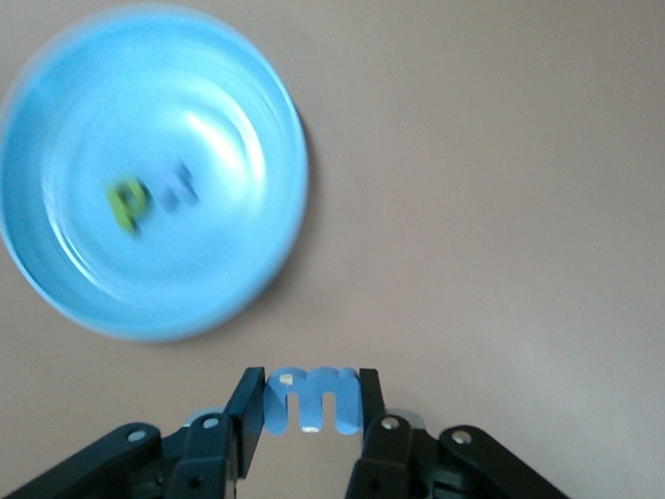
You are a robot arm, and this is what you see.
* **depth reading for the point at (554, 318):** 24.6 cm
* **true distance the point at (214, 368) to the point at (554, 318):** 21.7 cm
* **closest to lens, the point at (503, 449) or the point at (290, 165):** The point at (503, 449)
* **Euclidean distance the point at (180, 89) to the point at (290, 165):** 9.3 cm
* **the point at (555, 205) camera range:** 24.8 cm
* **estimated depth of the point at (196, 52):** 25.6 cm
